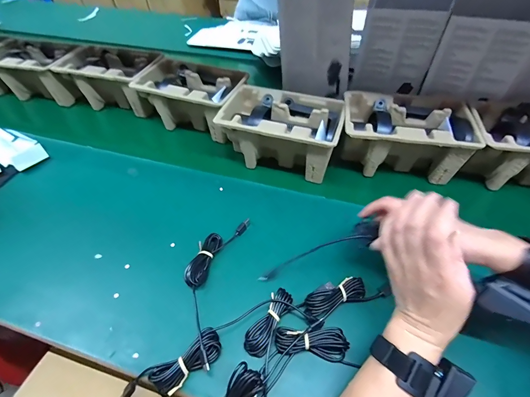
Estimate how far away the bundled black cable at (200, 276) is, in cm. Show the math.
Endpoints: (247, 218), (206, 370)
True span ≈ 22.9 cm
Span in pixels = sqrt((247 - 206)^2 + (370 - 218)^2) = 157 px
Focal length ≈ 290 px
Depth = focal length * true span / span in pixels = 290 * 22.9 / 157 = 42.3 cm
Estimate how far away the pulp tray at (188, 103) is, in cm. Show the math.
Endpoints: (129, 86), (248, 74)
True span ≈ 27.2 cm
Span in pixels = sqrt((248 - 129)^2 + (86 - 74)^2) = 120 px
Depth = focal length * true span / span in pixels = 290 * 27.2 / 120 = 65.7 cm
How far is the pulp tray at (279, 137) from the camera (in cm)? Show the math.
Endpoints: (214, 116), (337, 144)
True span ≈ 24.9 cm
Span in pixels = sqrt((337 - 214)^2 + (144 - 116)^2) = 126 px
Depth = focal length * true span / span in pixels = 290 * 24.9 / 126 = 57.3 cm
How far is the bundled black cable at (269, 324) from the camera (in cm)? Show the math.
Endpoints: (285, 290), (249, 354)
True span ≈ 9.7 cm
Span in pixels = sqrt((285 - 249)^2 + (354 - 290)^2) = 73 px
Depth = focal length * true span / span in pixels = 290 * 9.7 / 73 = 38.5 cm
